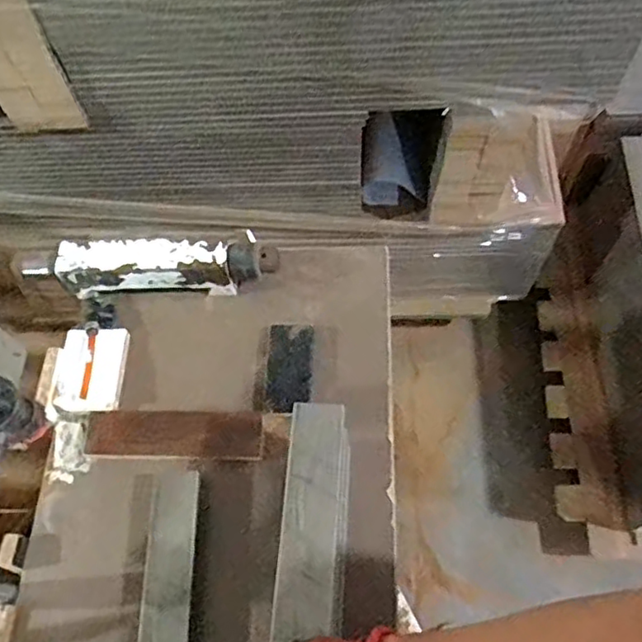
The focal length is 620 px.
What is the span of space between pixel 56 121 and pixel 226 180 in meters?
0.33

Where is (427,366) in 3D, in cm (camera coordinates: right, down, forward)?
(27.8, 11.9, 161.1)

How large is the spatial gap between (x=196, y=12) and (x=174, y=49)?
0.08 m

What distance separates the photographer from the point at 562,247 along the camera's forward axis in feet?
5.28

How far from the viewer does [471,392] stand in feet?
5.27

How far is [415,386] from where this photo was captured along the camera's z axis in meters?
1.58

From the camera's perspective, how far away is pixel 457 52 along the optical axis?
3.560ft

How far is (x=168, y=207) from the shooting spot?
127.9 cm

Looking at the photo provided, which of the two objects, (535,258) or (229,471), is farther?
(535,258)

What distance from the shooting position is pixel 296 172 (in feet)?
4.03

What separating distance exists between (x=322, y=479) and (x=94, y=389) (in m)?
0.30

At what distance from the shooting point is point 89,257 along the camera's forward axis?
28.44 inches

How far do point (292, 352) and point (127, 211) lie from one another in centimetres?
74.6

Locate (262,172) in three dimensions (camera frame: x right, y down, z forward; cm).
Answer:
(-11.5, -29.5, 123.5)

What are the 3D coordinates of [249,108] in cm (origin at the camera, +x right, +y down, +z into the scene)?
(-13.1, -39.0, 114.6)

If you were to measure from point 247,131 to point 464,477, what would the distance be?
3.042ft

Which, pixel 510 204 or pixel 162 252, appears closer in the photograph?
pixel 162 252

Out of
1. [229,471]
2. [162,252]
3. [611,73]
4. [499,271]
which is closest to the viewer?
[229,471]

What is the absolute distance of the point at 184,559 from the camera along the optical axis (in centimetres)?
59.1

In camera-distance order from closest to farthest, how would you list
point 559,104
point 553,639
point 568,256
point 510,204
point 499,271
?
point 553,639 → point 559,104 → point 510,204 → point 499,271 → point 568,256

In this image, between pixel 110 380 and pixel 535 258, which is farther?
pixel 535 258

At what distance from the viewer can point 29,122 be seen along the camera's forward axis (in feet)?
3.46

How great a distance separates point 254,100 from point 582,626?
38.62 inches
